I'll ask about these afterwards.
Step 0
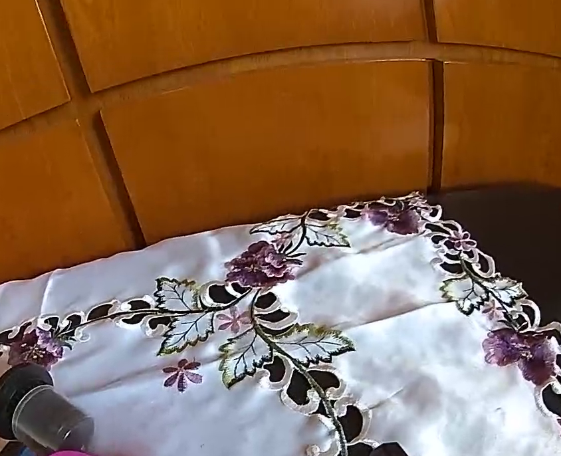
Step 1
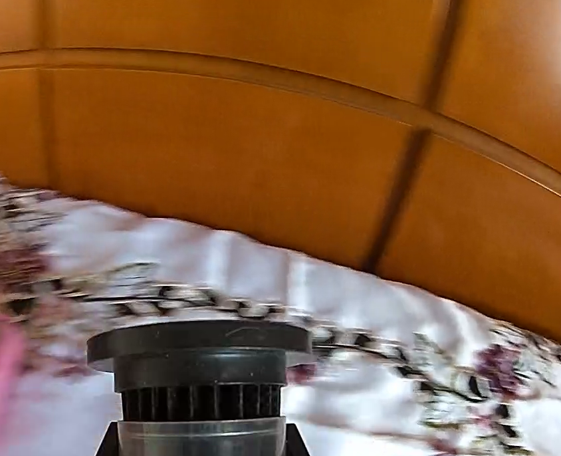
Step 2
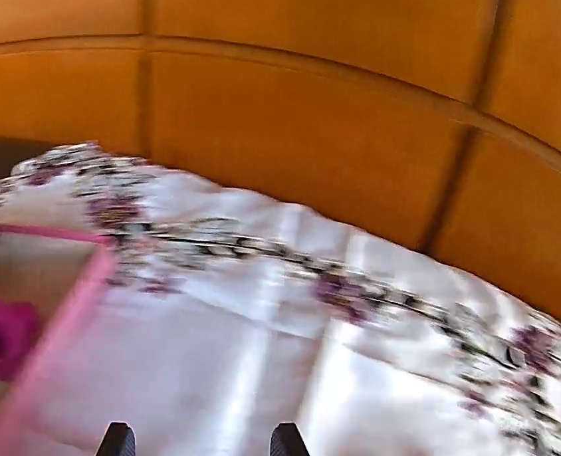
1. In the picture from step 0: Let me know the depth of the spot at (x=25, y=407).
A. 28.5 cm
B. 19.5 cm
B
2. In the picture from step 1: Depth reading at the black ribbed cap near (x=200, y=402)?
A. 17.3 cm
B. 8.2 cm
B
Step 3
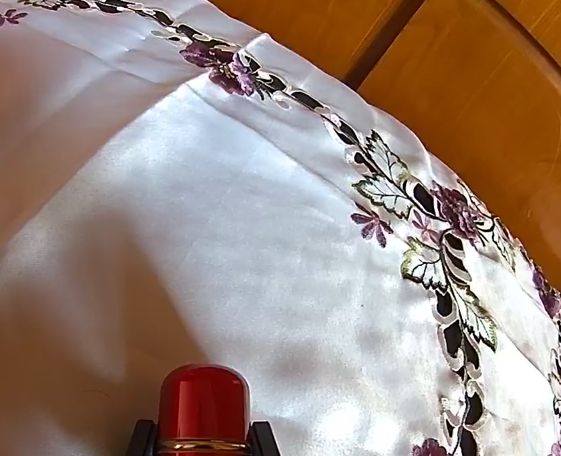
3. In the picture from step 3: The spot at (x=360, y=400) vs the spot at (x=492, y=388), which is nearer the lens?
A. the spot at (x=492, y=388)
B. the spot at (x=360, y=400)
B
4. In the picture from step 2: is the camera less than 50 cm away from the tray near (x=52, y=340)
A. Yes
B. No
A
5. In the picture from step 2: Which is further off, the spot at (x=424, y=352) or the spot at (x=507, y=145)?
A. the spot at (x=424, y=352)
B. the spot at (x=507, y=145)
B
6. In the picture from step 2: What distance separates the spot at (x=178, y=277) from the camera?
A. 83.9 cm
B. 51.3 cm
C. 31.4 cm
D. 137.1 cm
C
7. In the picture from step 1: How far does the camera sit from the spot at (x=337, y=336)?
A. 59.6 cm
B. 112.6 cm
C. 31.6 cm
C
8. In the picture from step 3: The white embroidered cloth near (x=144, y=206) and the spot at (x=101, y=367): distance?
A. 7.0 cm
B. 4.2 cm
A
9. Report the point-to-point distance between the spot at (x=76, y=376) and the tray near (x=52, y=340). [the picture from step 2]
3.0 cm
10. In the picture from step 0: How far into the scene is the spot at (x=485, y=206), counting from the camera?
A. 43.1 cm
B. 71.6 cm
A
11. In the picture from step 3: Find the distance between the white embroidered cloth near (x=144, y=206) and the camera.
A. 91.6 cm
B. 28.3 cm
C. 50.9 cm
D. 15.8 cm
D
